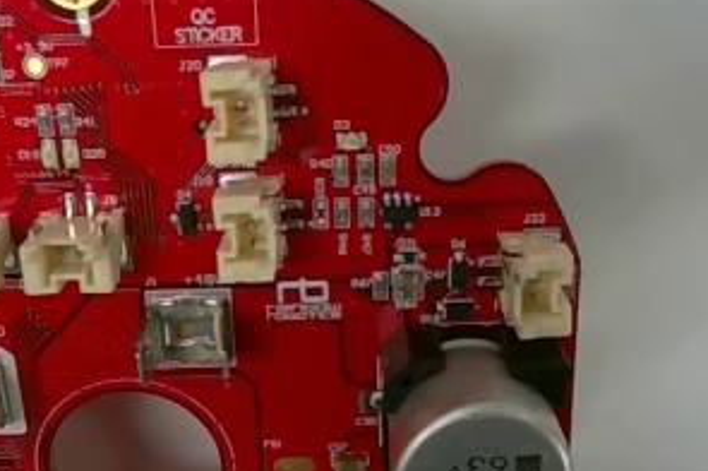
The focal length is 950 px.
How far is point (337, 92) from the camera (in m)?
0.097
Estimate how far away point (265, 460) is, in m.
0.111
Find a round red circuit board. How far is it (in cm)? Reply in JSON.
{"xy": [99, 126], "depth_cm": 9.6}
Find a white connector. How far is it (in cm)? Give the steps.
Position in the image: (238, 97)
Edges: (235, 57), (243, 165)
Size in the image = √((243 − 235)² + (165 − 57)²) = 108 px
Real size ≈ 1.1 cm
Depth = focal length × real size / size in the image = 950 × 1.1 / 108 = 9.7 cm
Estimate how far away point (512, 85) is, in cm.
11.3
